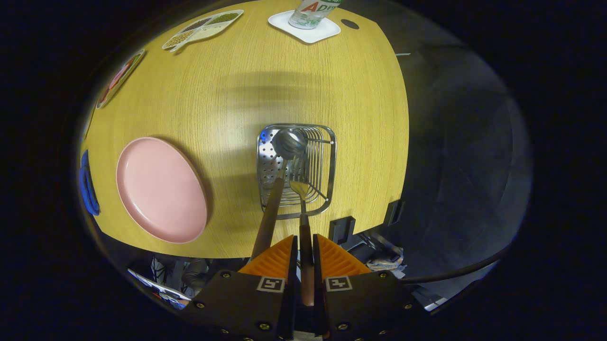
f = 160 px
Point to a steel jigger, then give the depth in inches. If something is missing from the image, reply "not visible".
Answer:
not visible
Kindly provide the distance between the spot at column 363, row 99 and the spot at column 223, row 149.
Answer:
Around 10.8 inches, point to point.
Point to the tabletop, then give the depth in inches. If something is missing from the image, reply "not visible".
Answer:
column 237, row 95, 7.4 inches
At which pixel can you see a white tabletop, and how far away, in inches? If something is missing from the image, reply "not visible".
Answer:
not visible
